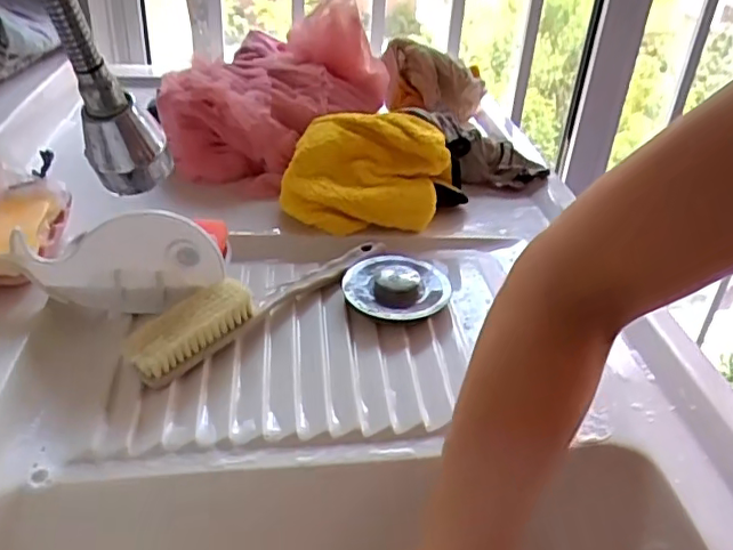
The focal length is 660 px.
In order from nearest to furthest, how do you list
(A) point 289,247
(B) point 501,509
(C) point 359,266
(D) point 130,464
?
(B) point 501,509 → (D) point 130,464 → (C) point 359,266 → (A) point 289,247

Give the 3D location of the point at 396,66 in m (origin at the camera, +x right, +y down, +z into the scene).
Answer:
(0.036, -0.248, 0.784)

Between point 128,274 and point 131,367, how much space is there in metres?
0.078

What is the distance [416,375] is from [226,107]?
0.326 metres

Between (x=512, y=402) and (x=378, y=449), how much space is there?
0.105m

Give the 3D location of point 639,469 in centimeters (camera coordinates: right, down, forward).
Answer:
(16.5, 11.8, 39.8)

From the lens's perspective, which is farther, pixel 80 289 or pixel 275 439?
pixel 80 289

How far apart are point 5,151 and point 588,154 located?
101.1 cm

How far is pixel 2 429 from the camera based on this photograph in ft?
1.294

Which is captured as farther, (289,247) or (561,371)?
(289,247)

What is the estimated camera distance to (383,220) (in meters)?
0.584

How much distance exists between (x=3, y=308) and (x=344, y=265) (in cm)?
25.4

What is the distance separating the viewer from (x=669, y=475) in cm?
39.3

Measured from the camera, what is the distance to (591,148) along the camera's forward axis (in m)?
1.164

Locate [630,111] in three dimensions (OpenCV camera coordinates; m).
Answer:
(0.461, -0.286, 1.147)

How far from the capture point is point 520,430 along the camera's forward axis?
0.340m

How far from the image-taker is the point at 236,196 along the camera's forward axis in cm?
62.1

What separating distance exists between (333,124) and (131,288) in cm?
24.2

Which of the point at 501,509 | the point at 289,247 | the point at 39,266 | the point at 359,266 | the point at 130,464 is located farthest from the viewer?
the point at 289,247

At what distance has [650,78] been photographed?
3.783 ft

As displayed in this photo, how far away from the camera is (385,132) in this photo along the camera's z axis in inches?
23.06

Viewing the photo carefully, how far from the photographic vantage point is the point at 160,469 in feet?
1.292

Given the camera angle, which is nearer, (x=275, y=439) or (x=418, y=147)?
(x=275, y=439)
